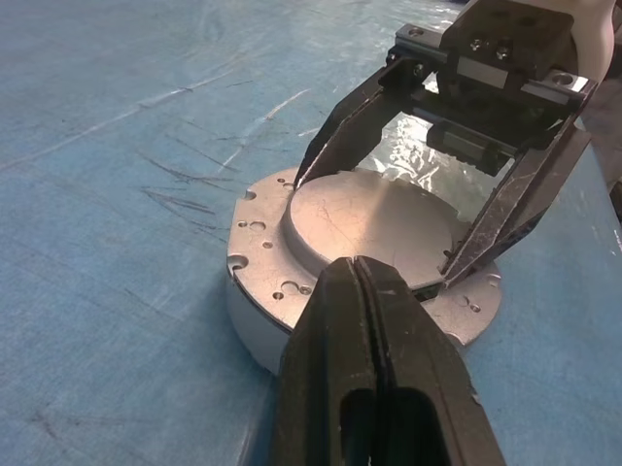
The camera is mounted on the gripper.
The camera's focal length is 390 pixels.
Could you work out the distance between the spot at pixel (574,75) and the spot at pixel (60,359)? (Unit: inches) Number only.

7.9

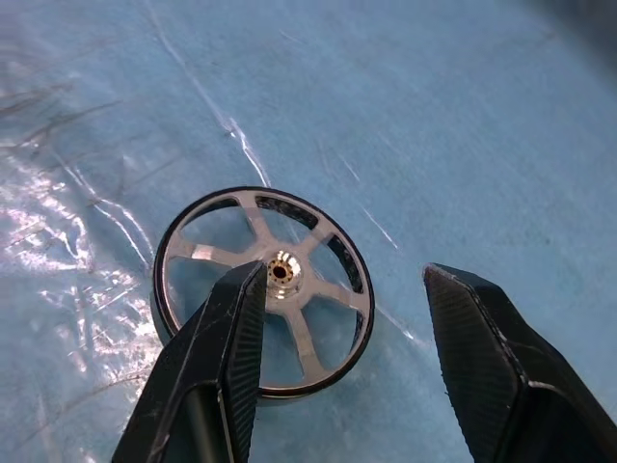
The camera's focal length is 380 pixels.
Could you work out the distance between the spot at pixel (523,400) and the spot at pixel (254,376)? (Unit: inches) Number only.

2.1

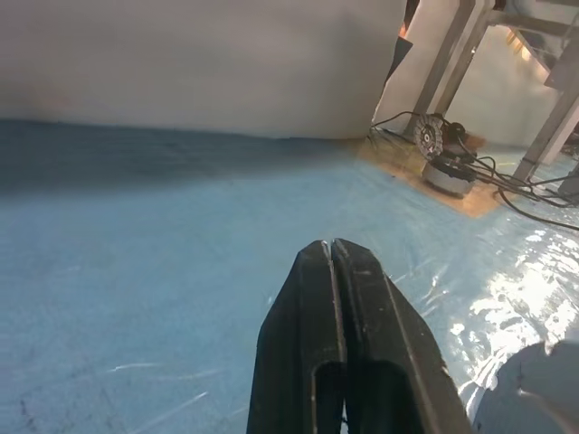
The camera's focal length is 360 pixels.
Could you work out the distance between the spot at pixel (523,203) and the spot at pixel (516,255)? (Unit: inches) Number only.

13.2

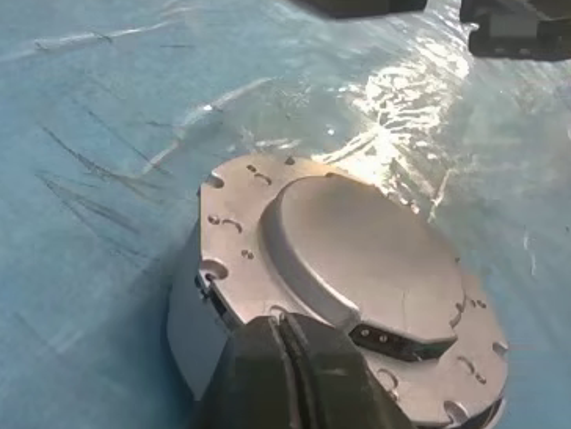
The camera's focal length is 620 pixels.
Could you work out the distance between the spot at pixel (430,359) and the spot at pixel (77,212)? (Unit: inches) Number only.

4.4

